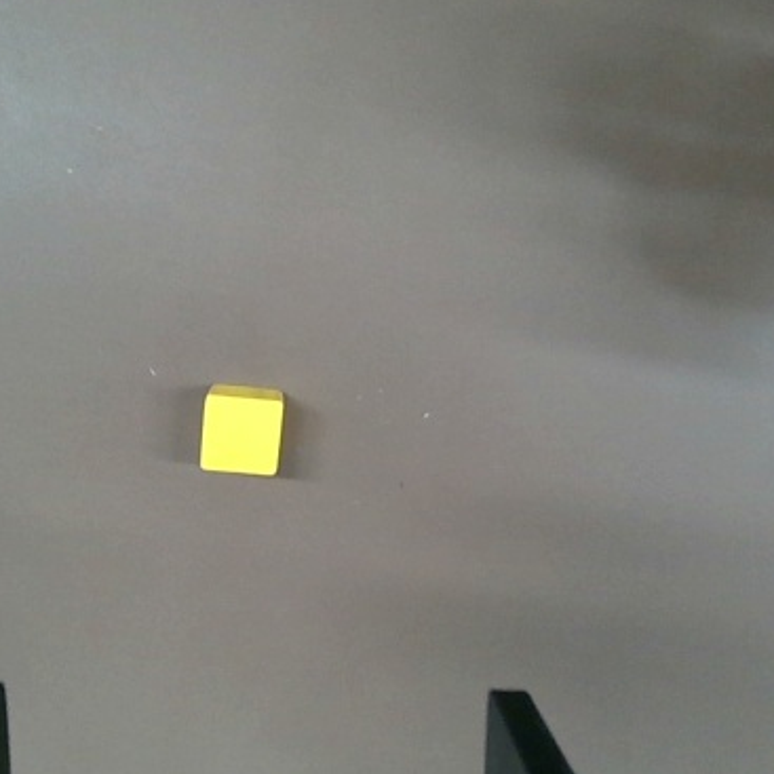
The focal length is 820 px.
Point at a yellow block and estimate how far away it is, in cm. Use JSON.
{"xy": [241, 431], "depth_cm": 52.3}
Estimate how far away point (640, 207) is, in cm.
54.8
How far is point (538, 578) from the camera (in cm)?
59.5
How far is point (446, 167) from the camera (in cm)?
54.2
